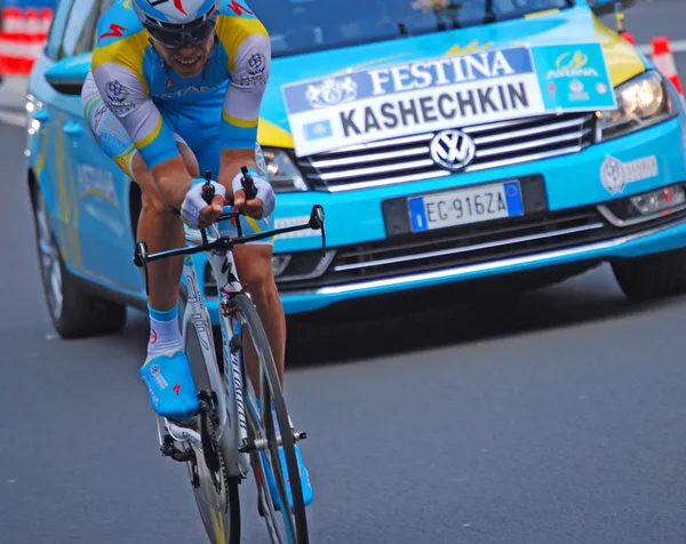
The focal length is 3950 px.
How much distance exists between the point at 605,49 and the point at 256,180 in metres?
7.24

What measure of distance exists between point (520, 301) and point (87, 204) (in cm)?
212

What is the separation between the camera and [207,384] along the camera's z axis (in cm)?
1082

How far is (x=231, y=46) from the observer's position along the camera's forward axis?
33.9 feet

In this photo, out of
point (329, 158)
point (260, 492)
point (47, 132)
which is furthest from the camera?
point (47, 132)

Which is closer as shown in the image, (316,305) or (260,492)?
(260,492)

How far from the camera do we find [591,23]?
1752 centimetres

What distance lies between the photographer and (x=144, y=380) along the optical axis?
11.2 metres

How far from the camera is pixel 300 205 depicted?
15.7 m

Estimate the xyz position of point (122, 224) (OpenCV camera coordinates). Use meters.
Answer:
(-0.96, -0.21, 17.27)

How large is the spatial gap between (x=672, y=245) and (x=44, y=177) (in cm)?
390

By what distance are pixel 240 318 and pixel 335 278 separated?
6192 millimetres

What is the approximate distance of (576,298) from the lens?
60.6 ft

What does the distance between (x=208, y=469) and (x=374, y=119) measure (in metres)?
5.60

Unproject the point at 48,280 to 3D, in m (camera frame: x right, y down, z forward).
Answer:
(-1.52, 0.04, 20.37)

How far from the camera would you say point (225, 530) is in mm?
10594

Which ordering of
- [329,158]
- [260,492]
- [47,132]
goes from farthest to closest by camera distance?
[47,132], [329,158], [260,492]

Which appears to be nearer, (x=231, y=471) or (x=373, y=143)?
(x=231, y=471)

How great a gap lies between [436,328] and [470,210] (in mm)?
1823

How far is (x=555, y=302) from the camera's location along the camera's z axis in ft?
60.6

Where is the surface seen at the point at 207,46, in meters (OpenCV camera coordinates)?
(-0.35, -0.58, 10.07)

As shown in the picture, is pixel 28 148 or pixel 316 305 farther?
pixel 28 148

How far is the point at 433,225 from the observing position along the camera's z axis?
15.9 m
